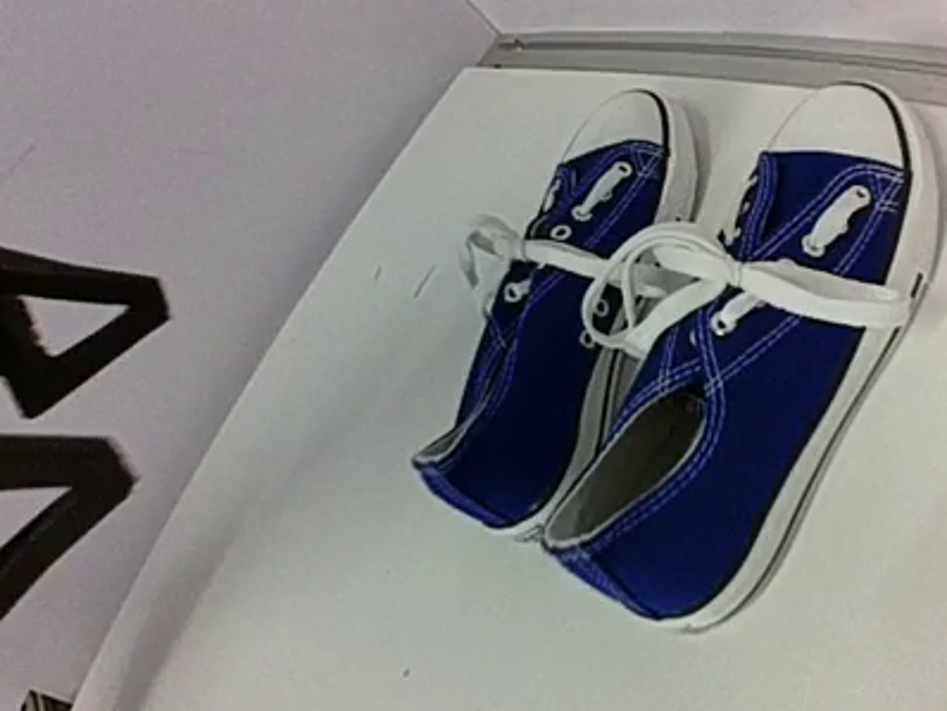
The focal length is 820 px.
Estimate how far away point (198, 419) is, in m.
0.640
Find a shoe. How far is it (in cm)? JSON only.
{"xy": [776, 326], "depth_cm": 29.2}
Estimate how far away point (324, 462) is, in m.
0.527
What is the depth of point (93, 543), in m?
0.612
